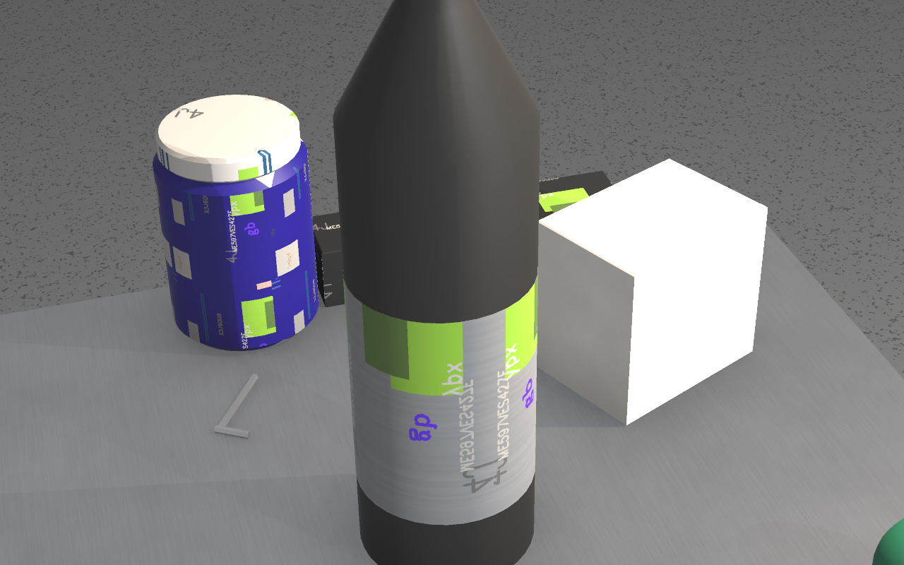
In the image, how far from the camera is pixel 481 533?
75.5 centimetres

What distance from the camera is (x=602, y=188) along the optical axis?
1006 mm

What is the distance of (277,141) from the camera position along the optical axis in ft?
2.880

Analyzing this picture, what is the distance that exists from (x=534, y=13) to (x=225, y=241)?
246.3cm

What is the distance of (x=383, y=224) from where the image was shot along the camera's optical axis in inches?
26.14

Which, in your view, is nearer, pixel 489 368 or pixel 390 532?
pixel 489 368

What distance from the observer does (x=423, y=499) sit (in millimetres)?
741

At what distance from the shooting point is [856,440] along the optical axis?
85.7 centimetres

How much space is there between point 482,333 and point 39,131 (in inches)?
91.83

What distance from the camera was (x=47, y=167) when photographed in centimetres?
277.0

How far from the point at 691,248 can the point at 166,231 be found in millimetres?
295

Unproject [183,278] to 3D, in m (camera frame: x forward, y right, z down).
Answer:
(0.912, -0.153, -0.002)

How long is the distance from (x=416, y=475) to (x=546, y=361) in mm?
191

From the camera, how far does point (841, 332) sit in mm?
939

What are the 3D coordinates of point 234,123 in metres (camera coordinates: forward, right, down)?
(0.896, -0.122, -0.089)

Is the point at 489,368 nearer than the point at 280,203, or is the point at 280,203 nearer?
the point at 489,368
